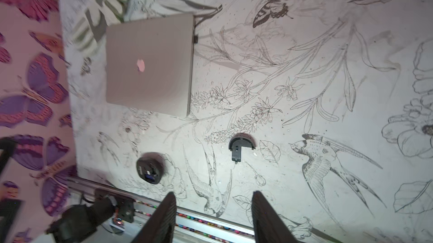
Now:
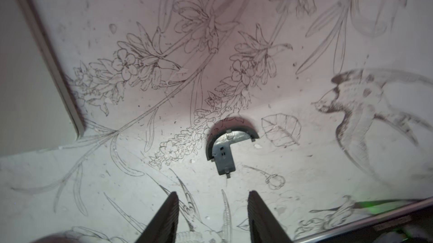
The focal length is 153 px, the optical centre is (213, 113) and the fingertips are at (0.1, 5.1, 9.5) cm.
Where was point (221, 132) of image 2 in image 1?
[238, 138]
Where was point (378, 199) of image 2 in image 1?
[333, 237]
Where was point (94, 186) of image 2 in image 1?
[181, 139]
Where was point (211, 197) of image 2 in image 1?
[224, 171]
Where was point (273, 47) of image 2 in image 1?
[272, 109]
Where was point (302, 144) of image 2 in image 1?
[280, 164]
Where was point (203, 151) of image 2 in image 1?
[228, 144]
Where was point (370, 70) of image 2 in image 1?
[327, 138]
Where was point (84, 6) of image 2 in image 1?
[206, 74]
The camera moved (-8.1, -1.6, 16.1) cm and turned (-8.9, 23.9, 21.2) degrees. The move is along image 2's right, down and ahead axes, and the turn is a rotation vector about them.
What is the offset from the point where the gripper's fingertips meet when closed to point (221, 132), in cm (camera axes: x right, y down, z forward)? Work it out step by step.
Match in image 1: (238, 138)
Lens distortion: small
Without the rotation = (238, 138) rotated by (8.9, -23.9, -21.2) degrees = (178, 116)
Disparity in x = 178 - 221 = -43 px
Pixels from centre = 178 - 213 = -35 px
Depth = (focal length * move right - pixels from centre * move ahead) / disparity = (153 * (-8.1) - (-35) * 16.1) / (-43) = (-1239.3 - (-563.5)) / (-43) = -675.8 / (-43) = 15.7 cm
Right of the camera: about 0.8 cm
Down from the camera: about 1.8 cm
From the fingertips = (right, down, depth) - fingertips = (0.8, 1.8, 15.7) - (0.1, 5.1, 9.5) = (0.7, -3.3, 6.2) cm
Between the fingers? no
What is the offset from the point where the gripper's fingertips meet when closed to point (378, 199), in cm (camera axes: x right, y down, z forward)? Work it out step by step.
Match in image 1: (333, 237)
Lens distortion: small
Without the rotation = (333, 237) rotated by (8.9, -23.9, -21.2) degrees = (269, 155)
Disparity in x = 269 - 378 = -109 px
Pixels from centre = 269 - 213 = 56 px
Depth = (focal length * move right - pixels from centre * move ahead) / disparity = (153 * (-8.1) - 56 * 16.1) / (-109) = (-1239.3 - 901.6) / (-109) = -2140.9 / (-109) = 19.6 cm
Right of the camera: about 21.2 cm
Down from the camera: about 10.3 cm
From the fingertips = (right, down, depth) - fingertips = (21.2, 10.3, 19.6) - (0.1, 5.1, 9.5) = (21.1, 5.2, 10.1) cm
Between the fingers? no
